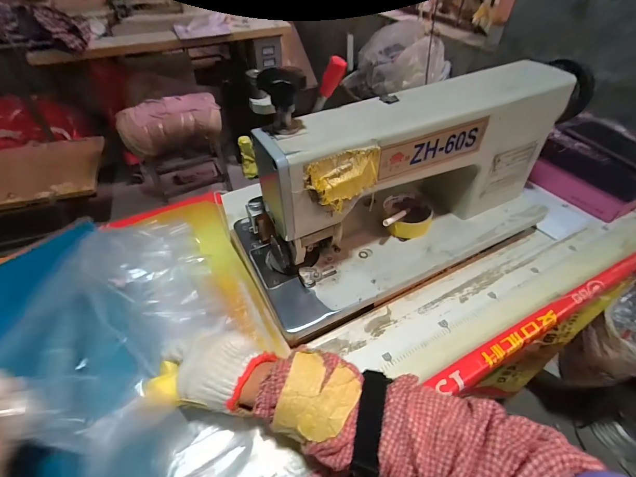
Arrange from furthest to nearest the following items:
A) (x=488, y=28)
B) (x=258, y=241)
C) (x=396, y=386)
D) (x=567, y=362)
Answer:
(x=488, y=28) → (x=567, y=362) → (x=258, y=241) → (x=396, y=386)

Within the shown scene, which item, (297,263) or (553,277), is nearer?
(297,263)

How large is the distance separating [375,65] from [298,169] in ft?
3.92

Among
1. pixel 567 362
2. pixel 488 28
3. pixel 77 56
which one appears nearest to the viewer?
pixel 567 362

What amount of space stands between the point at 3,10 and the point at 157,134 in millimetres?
833

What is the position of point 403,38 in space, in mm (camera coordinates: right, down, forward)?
(365, -855, 1364)

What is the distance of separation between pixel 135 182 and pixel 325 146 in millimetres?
2055

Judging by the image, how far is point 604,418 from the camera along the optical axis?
3.283 ft

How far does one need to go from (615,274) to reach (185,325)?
26.67 inches

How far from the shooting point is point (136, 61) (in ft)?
5.67

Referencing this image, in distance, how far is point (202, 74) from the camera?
195.3 cm

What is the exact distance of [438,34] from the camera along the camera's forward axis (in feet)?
4.33

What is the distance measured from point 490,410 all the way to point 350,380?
4.37 inches

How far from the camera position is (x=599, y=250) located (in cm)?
57.5

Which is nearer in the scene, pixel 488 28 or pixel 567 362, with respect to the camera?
pixel 567 362

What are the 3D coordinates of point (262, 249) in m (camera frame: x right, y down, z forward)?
(-0.087, 0.017, 0.502)

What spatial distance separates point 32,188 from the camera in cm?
148.7

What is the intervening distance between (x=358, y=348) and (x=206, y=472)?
22.2 centimetres

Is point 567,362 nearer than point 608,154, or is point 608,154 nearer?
point 608,154

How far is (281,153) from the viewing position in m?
0.32

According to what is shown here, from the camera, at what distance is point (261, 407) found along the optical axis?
10.82 inches

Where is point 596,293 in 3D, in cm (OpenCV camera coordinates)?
(44.0, 8.7, 50.5)

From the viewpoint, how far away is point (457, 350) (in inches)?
16.96
